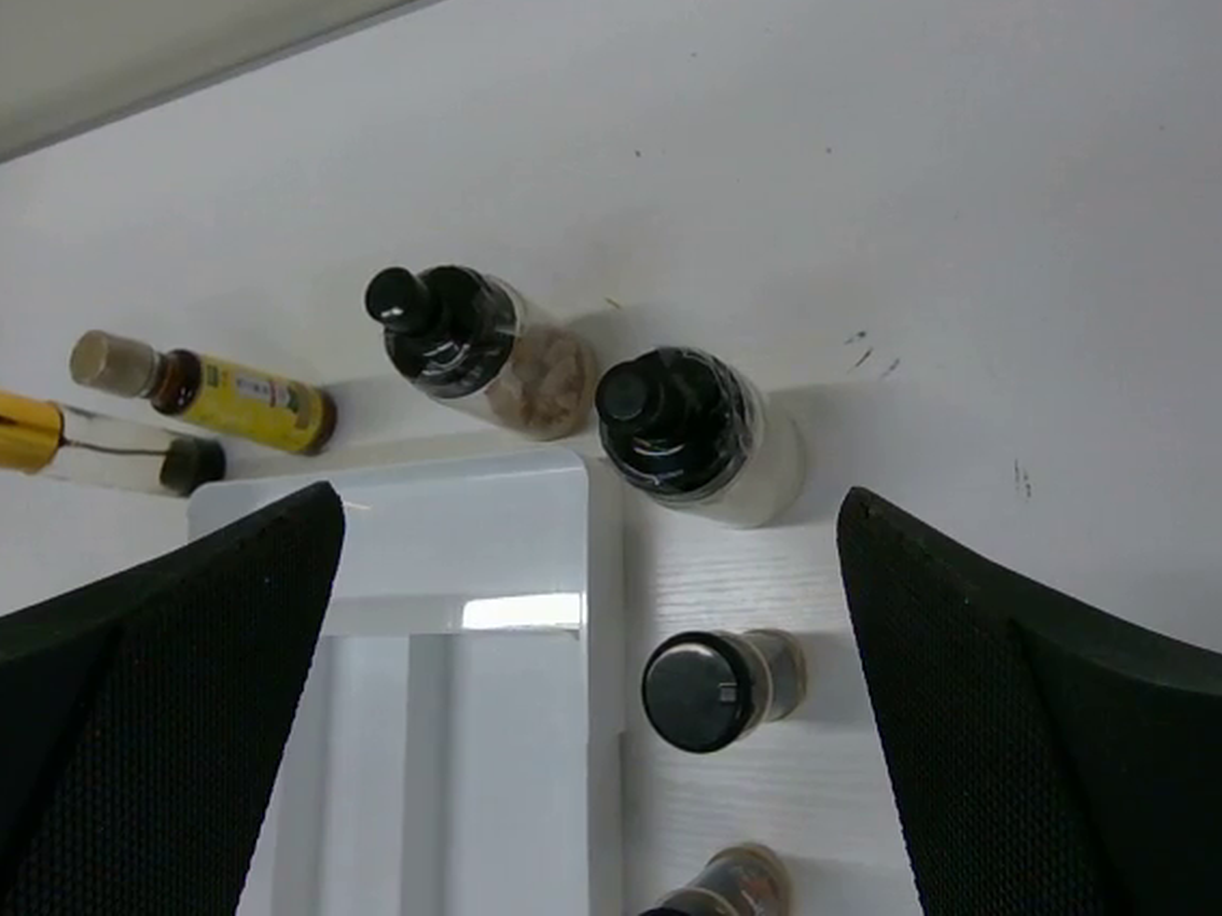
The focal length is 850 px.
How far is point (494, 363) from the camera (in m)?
0.377
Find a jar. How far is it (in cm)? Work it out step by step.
Location: (468, 343)
Endpoints: (455, 408), (503, 284)
Size in pixels = sqrt((503 - 455)^2 + (408 - 284)^2) = 133 px
True size: about 6.2 cm
Distance = focal length * true size / size in pixels = 850 * 6.2 / 133 = 39.6 cm
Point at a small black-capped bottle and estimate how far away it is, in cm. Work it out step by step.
Location: (714, 688)
Endpoints: (722, 633), (726, 747)
Size in pixels = sqrt((726 - 722)^2 + (747 - 633)^2) = 114 px
True size: about 3.8 cm
Distance = focal length * true size / size in pixels = 850 * 3.8 / 114 = 28.3 cm
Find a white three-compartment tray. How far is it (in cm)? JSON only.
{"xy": [451, 781], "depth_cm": 43.2}
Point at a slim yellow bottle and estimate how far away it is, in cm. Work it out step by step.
Location: (264, 408)
Endpoints: (72, 353), (335, 428)
Size in pixels = sqrt((335 - 72)^2 + (428 - 353)^2) = 273 px
True size: about 15.2 cm
Distance = focal length * true size / size in pixels = 850 * 15.2 / 273 = 47.3 cm
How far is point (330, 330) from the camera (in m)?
0.547
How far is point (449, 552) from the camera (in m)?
0.468
